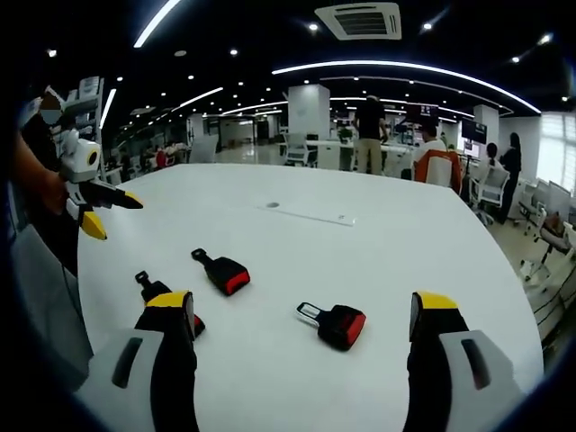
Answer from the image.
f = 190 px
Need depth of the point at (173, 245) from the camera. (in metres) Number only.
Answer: 0.39
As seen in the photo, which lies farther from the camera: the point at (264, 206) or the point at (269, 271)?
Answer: point at (264, 206)
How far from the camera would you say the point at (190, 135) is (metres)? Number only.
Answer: 5.56
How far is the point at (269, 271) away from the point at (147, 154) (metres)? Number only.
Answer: 6.64
